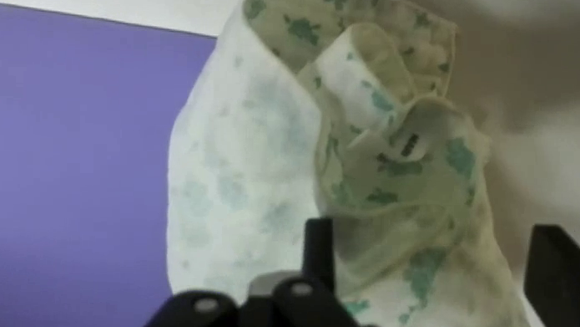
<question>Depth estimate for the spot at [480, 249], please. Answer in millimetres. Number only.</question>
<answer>182</answer>
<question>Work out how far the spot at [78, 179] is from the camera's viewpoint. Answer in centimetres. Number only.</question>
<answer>24.7</answer>
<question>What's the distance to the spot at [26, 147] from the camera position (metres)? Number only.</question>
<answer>0.244</answer>
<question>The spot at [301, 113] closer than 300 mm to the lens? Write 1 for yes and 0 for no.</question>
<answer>1</answer>
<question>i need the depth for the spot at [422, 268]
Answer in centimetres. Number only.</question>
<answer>17.4</answer>
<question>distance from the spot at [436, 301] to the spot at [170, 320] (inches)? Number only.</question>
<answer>3.4</answer>
